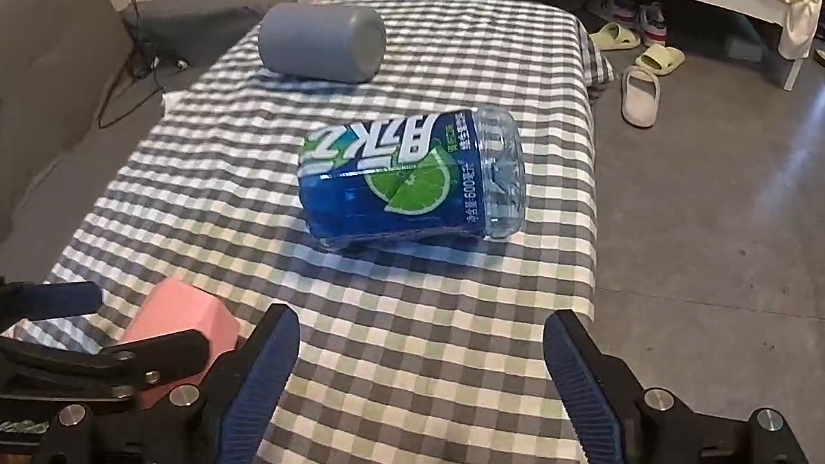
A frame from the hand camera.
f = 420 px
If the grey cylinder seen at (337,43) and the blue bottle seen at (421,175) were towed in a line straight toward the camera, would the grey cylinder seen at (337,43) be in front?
No.
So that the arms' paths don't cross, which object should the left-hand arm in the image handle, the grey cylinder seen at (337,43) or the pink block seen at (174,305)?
The pink block.
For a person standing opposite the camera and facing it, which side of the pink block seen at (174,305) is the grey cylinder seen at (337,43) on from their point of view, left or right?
Left.
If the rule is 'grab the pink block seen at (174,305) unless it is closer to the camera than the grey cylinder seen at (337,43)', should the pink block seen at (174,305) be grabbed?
No.
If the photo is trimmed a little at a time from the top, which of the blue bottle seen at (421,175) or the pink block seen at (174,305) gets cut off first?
The blue bottle.
